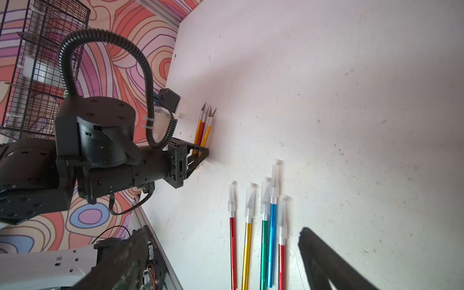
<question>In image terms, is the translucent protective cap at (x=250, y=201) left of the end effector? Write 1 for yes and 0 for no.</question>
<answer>0</answer>
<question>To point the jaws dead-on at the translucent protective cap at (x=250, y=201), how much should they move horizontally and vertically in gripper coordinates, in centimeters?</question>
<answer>right: 3.8 centimeters; down: 9.1 centimeters</answer>
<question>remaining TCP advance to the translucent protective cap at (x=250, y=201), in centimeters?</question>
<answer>~11.9 centimeters</answer>
